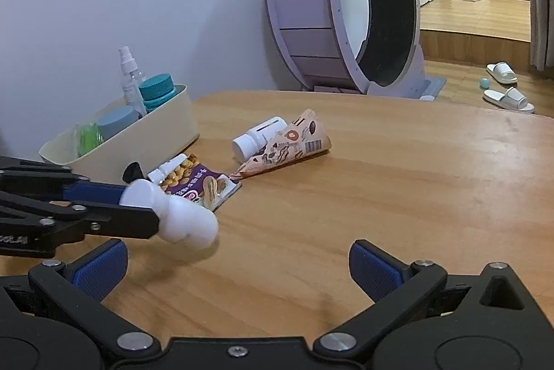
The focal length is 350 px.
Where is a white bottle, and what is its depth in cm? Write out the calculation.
Location: (250, 143)
Edges: (234, 154), (282, 119)
Apparent span = sqrt((282 - 234)**2 + (154 - 119)**2) = 59 px
True span ~ 6.4 cm
Depth = focal length * true span / apparent span = 350 * 6.4 / 59 = 38.0 cm
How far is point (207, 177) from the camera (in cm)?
33.8
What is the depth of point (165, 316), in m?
0.228
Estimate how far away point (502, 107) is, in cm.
113.9
